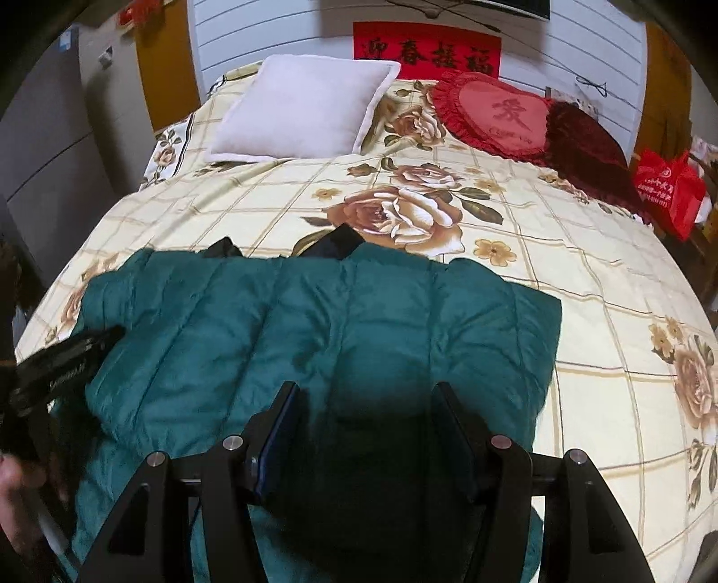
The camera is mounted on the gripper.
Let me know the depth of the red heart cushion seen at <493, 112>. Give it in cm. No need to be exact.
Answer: 61 cm.
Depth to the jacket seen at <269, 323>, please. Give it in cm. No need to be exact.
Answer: 16 cm.
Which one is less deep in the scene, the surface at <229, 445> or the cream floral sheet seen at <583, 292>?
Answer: The surface at <229, 445>.
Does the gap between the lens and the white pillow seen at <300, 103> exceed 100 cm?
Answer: No.
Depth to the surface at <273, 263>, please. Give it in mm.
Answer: 196 mm.
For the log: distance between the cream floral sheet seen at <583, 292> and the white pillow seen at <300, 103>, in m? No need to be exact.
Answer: 0.68 m.
